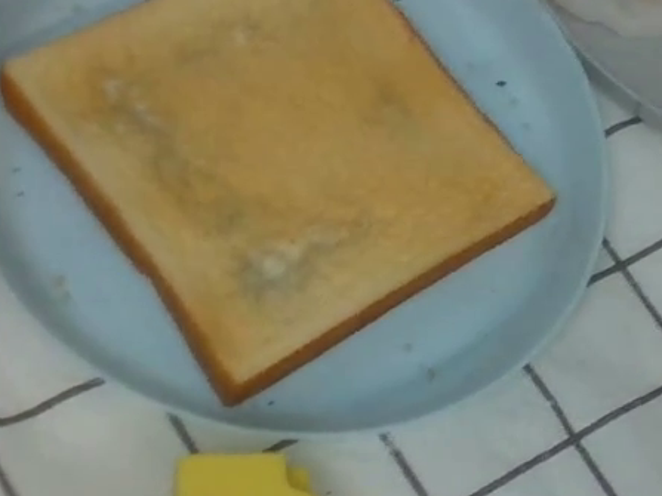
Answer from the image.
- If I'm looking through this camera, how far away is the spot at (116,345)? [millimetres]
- 372 millimetres
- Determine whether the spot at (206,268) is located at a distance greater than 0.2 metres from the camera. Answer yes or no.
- Yes
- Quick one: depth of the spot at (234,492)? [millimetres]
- 326 millimetres
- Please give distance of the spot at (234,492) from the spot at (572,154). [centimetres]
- 16.0 centimetres
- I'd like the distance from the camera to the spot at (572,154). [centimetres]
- 41.5 centimetres
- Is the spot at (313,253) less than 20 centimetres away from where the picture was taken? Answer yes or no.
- No
